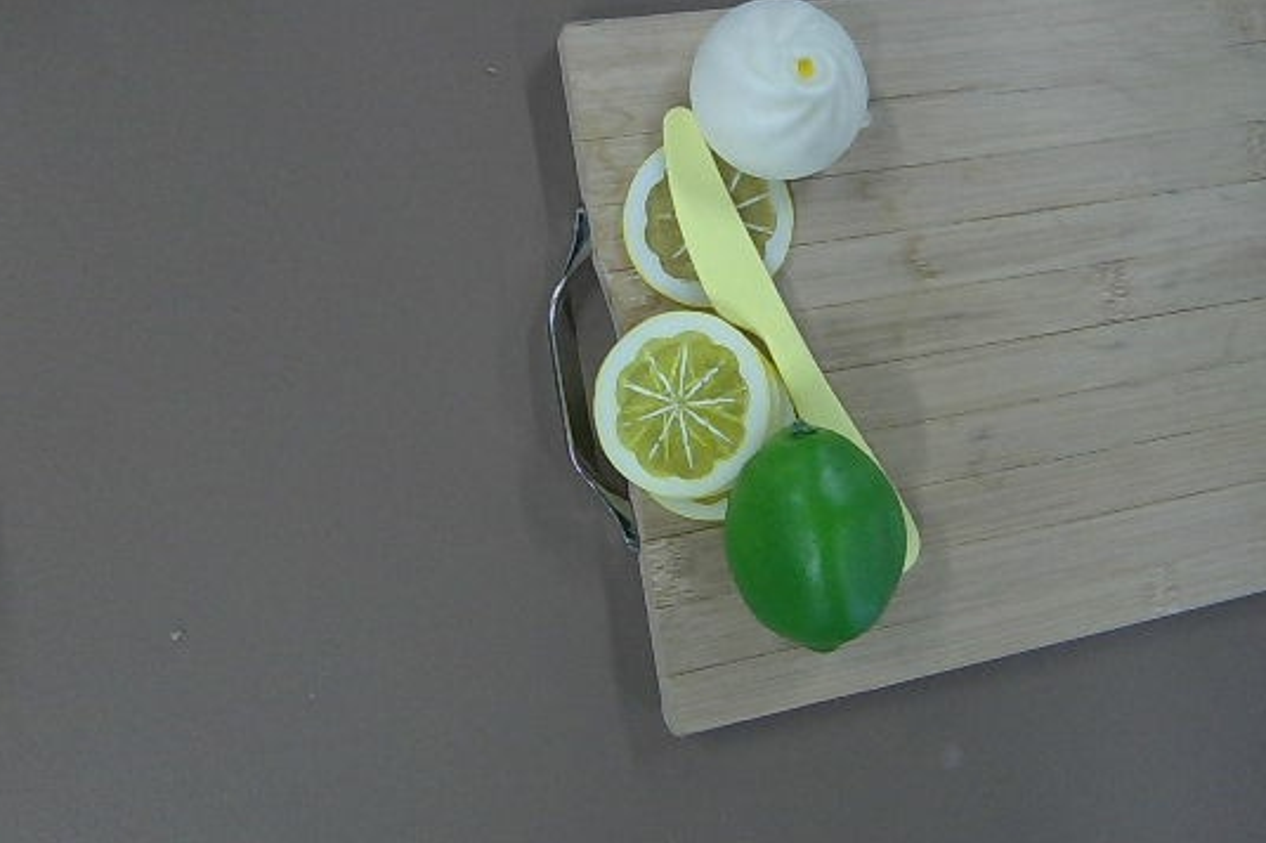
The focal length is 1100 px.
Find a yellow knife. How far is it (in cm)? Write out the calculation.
Location: (731, 268)
Edge pixels: (718, 311), (773, 282)
Size in pixels = √((773 − 718)² + (311 − 282)²) = 62 px
True size ≈ 2.1 cm
Depth = focal length × true size ÷ size in pixels = 1100 × 2.1 ÷ 62 = 37.3 cm
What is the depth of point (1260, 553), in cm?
41.2
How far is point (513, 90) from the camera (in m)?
0.379
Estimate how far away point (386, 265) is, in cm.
36.6
